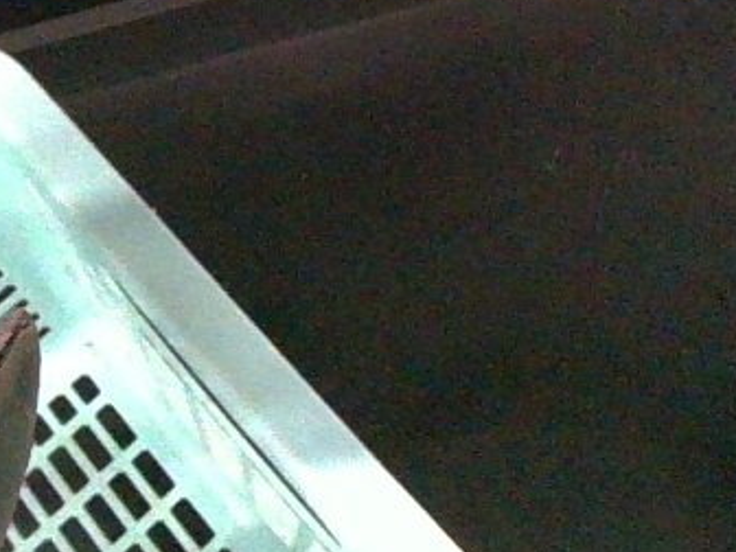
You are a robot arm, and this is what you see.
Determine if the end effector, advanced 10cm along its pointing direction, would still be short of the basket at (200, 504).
Yes.
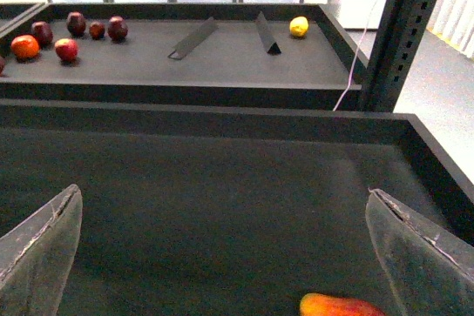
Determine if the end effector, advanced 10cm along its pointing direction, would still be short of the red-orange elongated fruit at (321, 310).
Yes.
